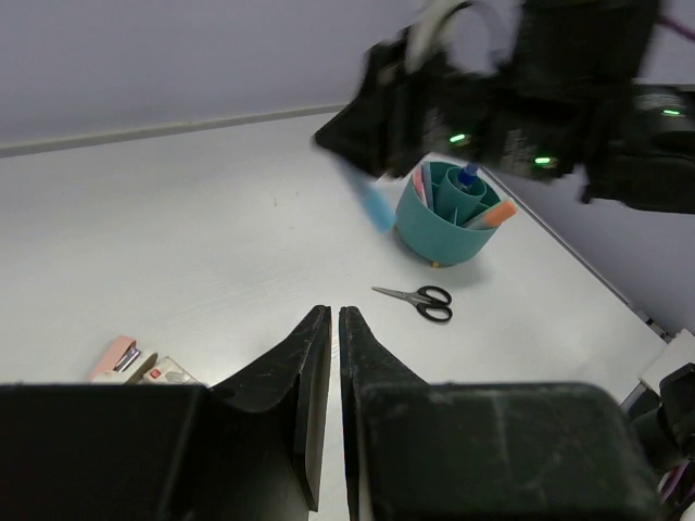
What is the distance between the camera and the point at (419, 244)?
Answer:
The point at (419, 244) sits about 616 mm away.
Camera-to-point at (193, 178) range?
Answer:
The camera is 616 mm from the point at (193, 178).
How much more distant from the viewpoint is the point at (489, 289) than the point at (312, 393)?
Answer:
552 mm farther.
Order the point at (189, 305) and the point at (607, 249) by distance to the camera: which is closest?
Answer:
The point at (189, 305) is in front.
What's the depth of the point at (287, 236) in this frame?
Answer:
It's roughly 597 mm from the lens.
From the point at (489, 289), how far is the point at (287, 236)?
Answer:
~315 mm
